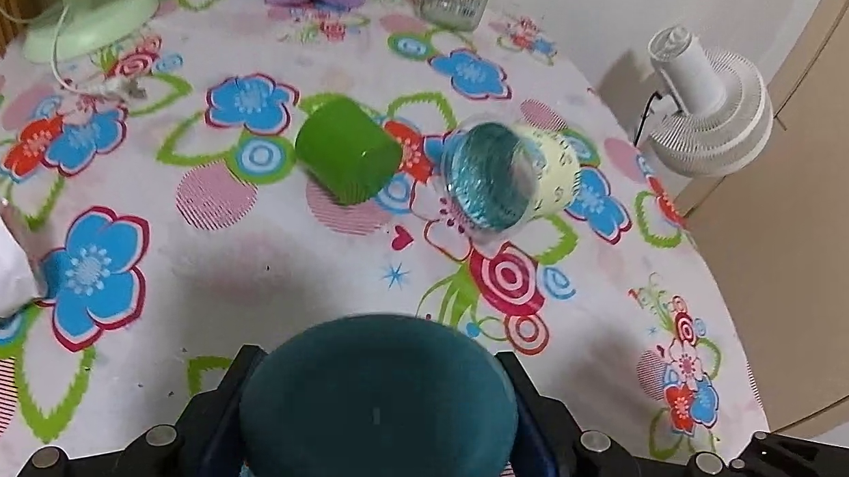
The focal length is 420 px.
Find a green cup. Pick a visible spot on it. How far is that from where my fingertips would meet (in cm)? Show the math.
Where the fingertips would meet: pixel (373, 353), depth ≈ 13.1 cm
Green cup: pixel (342, 145), depth ≈ 23.5 cm
Forward = object depth - fingertip depth = 23.5 - 13.1 = 10.4 cm
Right of the fingertips ≈ -1.8 cm
Down from the fingertips ≈ -9.1 cm
Distance = √(forward² + right² + down²) = √(10.4² + (-1.8)² + (-9.1)²) = 13.9 cm
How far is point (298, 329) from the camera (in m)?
0.216
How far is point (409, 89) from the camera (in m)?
0.352
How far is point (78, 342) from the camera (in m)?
0.184
